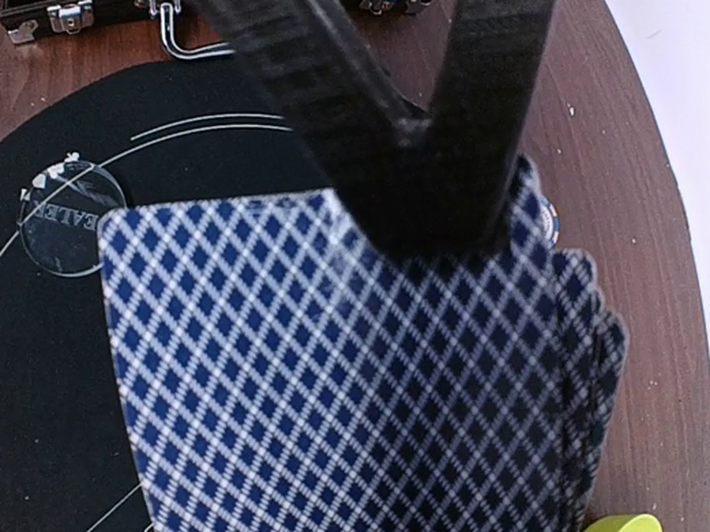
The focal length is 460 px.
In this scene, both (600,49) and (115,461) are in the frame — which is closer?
(115,461)

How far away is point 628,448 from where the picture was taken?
1.172 ft

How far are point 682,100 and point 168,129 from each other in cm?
53.7

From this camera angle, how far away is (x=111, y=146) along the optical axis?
0.744 ft

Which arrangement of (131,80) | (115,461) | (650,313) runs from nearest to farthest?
(115,461) < (131,80) < (650,313)

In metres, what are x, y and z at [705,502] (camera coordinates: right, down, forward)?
(0.448, 0.298, 0.418)

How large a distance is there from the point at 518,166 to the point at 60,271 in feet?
0.755

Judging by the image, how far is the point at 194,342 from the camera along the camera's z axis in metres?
0.053

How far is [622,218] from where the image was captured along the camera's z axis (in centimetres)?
39.1

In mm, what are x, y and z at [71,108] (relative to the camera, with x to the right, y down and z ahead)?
(-161, -91, 220)

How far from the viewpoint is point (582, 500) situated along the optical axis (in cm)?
5.5

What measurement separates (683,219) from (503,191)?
540 millimetres

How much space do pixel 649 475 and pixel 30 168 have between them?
0.567 metres

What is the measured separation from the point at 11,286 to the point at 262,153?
0.527ft

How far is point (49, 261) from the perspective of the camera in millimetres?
204

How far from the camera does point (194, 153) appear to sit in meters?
0.246

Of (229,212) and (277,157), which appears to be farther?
(277,157)

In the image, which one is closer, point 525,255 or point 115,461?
point 525,255

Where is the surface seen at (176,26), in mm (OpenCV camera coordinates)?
(-113, -153, 252)

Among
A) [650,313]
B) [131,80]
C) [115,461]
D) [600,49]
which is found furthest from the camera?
[600,49]

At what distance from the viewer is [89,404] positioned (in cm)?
20.5

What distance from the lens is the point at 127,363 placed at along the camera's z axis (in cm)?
5.2
